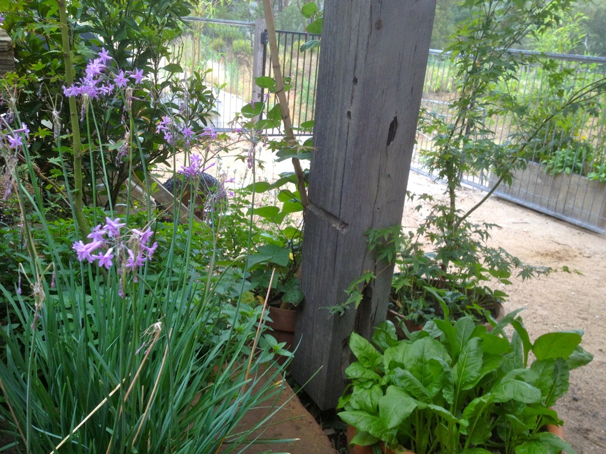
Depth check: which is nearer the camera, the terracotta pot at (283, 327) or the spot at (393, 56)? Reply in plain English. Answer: Between the terracotta pot at (283, 327) and the spot at (393, 56), the one closer to the camera is the spot at (393, 56).
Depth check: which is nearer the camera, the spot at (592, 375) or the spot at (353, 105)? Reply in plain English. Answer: Between the spot at (592, 375) and the spot at (353, 105), the one closer to the camera is the spot at (353, 105).
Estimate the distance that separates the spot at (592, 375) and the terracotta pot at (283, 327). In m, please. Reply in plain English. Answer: The spot at (592, 375) and the terracotta pot at (283, 327) are 1.55 m apart.
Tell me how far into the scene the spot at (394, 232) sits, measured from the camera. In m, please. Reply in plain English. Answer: The distance from the camera to the spot at (394, 232) is 2.66 m.
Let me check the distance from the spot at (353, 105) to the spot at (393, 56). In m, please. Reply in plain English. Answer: The Euclidean distance from the spot at (353, 105) to the spot at (393, 56) measures 0.20 m.
